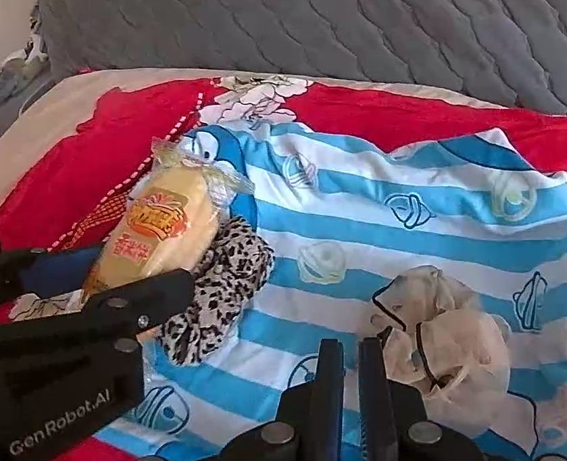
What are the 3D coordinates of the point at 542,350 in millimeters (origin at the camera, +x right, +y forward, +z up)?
(141, 189, -67)

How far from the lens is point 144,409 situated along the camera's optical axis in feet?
0.72

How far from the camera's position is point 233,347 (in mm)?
254

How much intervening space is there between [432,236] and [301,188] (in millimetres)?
106

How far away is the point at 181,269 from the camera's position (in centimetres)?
17.5

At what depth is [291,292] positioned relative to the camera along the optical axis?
10.80 inches

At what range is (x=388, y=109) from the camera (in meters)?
0.38

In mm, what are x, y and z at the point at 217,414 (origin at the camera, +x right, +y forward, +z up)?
(-42, 228, -108)

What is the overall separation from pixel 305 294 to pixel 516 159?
16.2cm

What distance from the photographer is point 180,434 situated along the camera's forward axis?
213 millimetres

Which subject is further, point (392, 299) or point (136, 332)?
point (392, 299)

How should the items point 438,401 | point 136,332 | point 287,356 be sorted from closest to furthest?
point 136,332 → point 438,401 → point 287,356

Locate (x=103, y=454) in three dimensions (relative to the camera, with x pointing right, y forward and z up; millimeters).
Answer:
(-124, 225, -142)

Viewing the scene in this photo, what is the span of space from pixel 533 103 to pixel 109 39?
62.1 cm

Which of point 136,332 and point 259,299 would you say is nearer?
point 136,332

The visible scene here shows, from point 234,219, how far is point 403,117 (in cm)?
19.3

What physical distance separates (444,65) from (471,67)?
0.03 m

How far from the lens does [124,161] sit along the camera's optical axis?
39.5cm

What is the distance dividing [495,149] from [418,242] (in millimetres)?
85

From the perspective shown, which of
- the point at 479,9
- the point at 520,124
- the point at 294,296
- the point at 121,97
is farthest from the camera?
the point at 121,97

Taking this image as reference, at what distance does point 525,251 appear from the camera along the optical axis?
236mm

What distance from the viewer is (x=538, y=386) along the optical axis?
0.18 meters

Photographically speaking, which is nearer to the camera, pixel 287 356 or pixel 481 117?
pixel 287 356
